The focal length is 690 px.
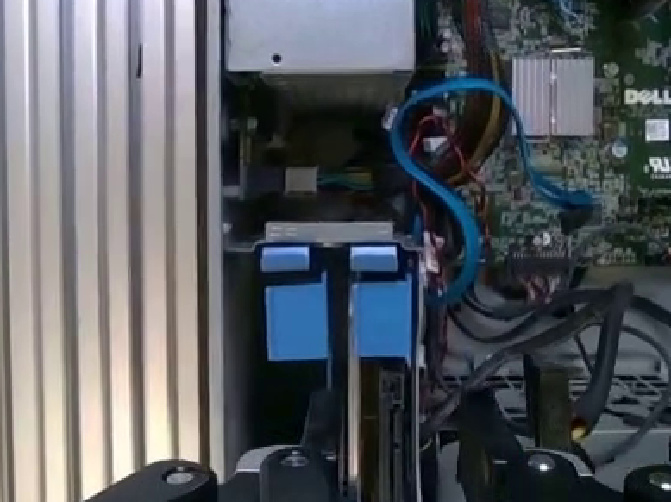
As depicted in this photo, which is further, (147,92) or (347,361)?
(147,92)

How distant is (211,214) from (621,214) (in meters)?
0.244

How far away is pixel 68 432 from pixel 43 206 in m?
0.130

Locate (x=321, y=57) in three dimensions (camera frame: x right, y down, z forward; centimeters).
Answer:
(-0.4, -6.3, 22.0)

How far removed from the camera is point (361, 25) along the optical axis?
0.219 metres

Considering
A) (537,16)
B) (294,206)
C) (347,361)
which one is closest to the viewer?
(347,361)

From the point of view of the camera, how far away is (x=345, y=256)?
9.53 inches

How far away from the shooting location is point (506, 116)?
0.997 ft

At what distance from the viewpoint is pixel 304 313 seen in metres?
0.238

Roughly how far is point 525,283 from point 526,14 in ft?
0.473

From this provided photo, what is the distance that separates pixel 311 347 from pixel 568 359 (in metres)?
0.199

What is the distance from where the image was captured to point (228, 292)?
0.237 metres

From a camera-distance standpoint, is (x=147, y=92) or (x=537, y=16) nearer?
(x=537, y=16)

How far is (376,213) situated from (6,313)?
0.737 ft

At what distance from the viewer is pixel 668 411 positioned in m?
0.322

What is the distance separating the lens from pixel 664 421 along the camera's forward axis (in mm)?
309

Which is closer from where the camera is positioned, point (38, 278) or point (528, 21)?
point (528, 21)

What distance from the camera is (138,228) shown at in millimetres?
386

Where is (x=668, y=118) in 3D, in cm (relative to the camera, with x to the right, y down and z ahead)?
(18.1, -7.2, 36.3)

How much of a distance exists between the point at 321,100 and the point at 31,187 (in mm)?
189

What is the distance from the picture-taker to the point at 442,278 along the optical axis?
0.312m

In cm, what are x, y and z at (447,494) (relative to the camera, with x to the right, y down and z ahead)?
(4.9, 10.5, 30.2)

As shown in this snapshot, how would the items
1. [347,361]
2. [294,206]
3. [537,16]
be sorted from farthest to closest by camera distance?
1. [537,16]
2. [294,206]
3. [347,361]
